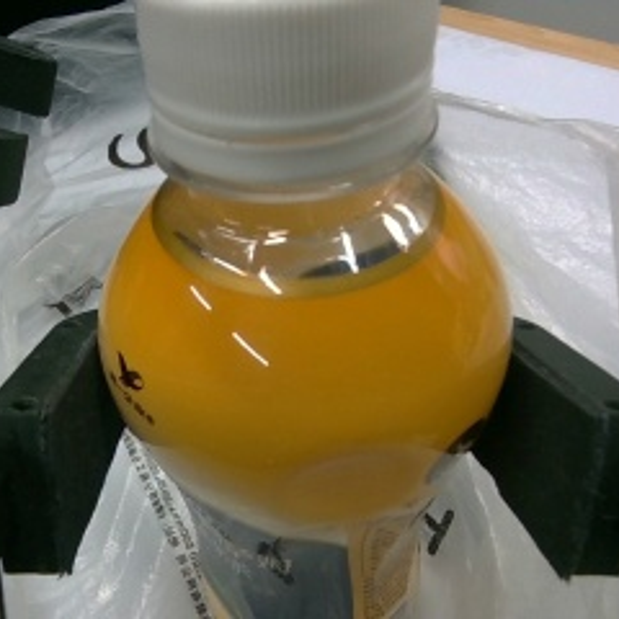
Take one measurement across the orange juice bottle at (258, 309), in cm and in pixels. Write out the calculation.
True size ≈ 5.5 cm
Endpoints: (101, 309), (506, 309)
Size in the image = 506 - 101 = 405 px
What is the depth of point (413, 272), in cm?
6.7
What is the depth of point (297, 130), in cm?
5.8
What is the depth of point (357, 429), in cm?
6.4
